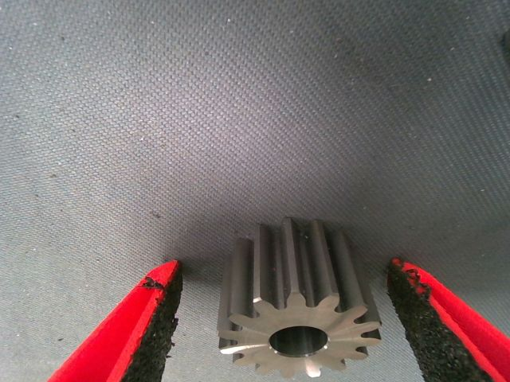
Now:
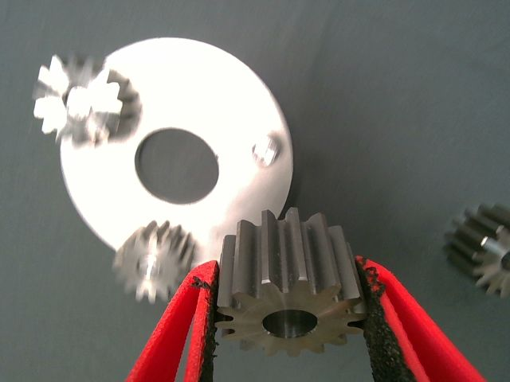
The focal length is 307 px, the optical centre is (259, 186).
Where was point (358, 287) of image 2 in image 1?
on the gripper
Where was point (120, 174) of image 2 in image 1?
out of view
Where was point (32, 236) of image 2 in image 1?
out of view
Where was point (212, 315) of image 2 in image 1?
on the gripper
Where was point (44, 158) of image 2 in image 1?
out of view
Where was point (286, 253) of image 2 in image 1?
on the gripper
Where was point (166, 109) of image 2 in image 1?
out of view
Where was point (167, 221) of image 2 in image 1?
out of view
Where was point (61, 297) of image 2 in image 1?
out of view
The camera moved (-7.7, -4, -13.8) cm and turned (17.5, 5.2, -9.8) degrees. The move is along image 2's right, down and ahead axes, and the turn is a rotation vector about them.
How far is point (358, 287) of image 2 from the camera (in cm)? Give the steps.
In image 1: it moves with the camera, so can't triangulate
Depth ≈ 7.9 cm
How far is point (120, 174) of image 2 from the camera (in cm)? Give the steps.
In image 1: out of view, so can't triangulate
Depth ≈ 18.0 cm
